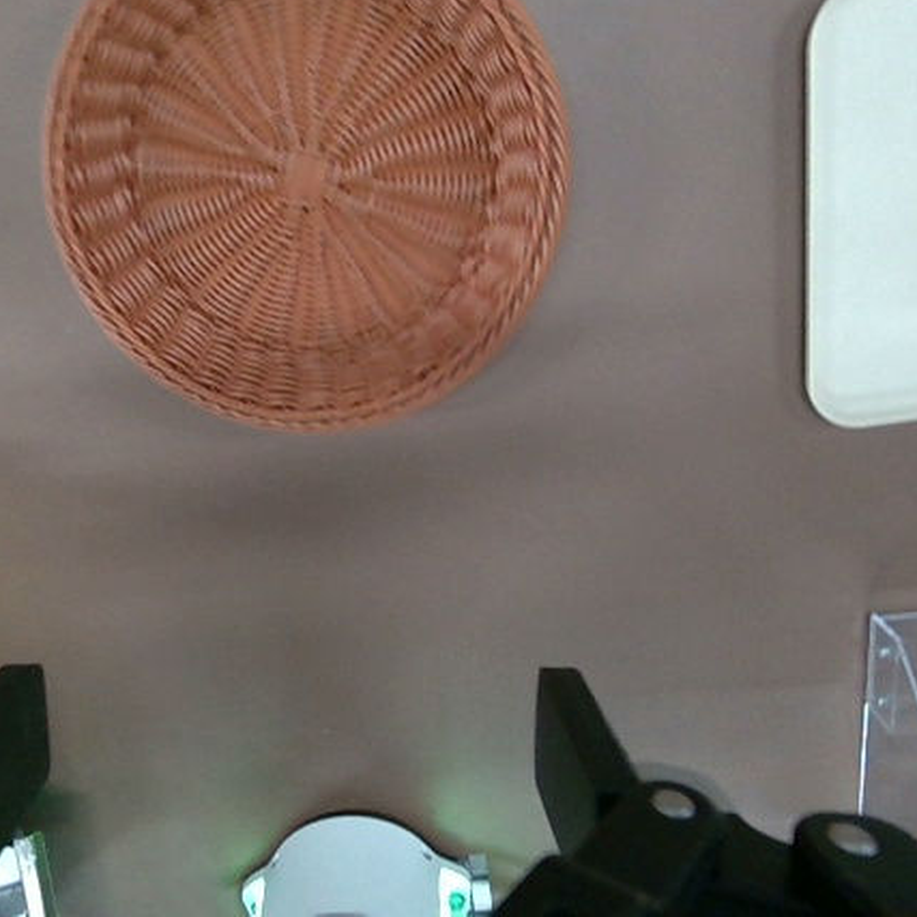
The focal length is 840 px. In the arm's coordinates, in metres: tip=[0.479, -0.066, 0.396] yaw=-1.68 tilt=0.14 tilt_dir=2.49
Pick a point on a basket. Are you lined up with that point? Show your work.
Basket: at (308, 149)
Where the gripper would land: (378, 328)
Gap right in the image ≈ -0.042 m
Gap up in the image ≈ 0.108 m
Image right, in the arm's axes = (cos(yaw), sin(yaw)) = (cos(-1.68), sin(-1.68)) = (-0.109, -0.994)
Image up, in the arm's axes = (-sin(yaw), cos(yaw)) = (0.994, -0.109)
Move = gap right × image right + gap up × image up = -0.042 × (-0.109, -0.994) + 0.108 × (0.994, -0.109) = (0.112, 0.030) m
Goal = tip + move = (0.479, -0.066) + (0.112, 0.030) = (0.591, -0.036) m
Distance to move = √(0.112² + 0.030²) = 0.116 m
Lined up (within 0.02 m)? 0.116 ≥ 0.02, so no
